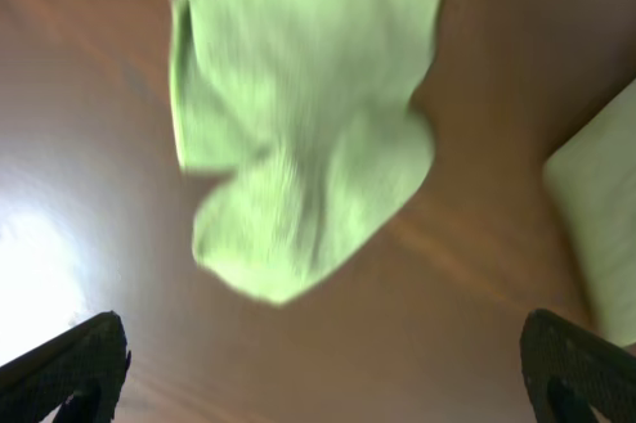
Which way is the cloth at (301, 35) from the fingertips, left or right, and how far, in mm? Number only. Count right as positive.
-11
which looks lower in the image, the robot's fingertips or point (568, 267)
the robot's fingertips
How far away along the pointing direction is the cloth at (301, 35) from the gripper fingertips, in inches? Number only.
8.6
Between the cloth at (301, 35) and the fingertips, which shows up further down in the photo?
the fingertips
